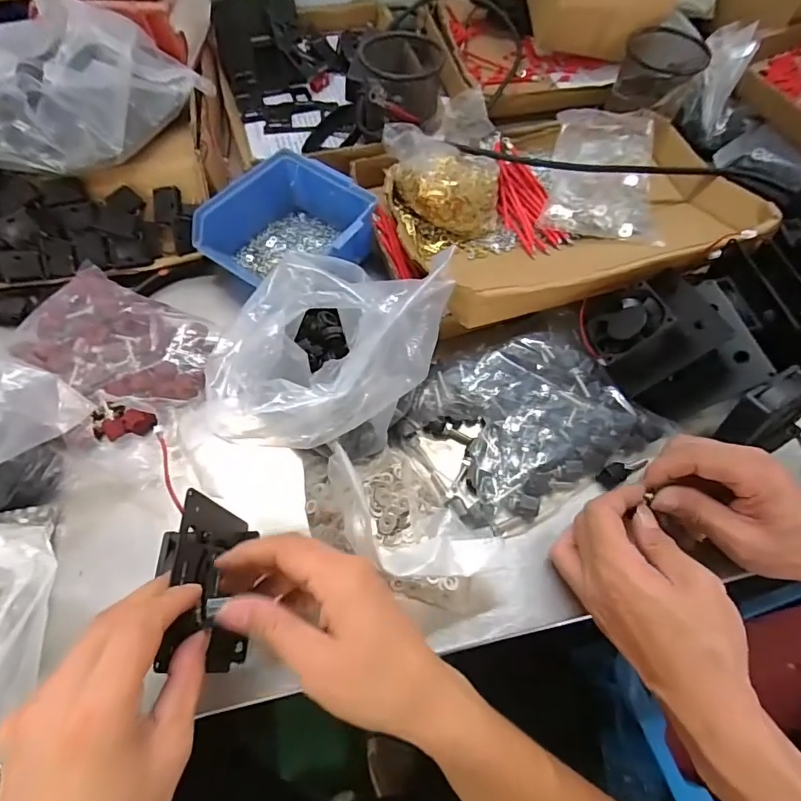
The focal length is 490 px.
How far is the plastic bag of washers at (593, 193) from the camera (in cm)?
50.9
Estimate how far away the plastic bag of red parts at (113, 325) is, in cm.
41.6
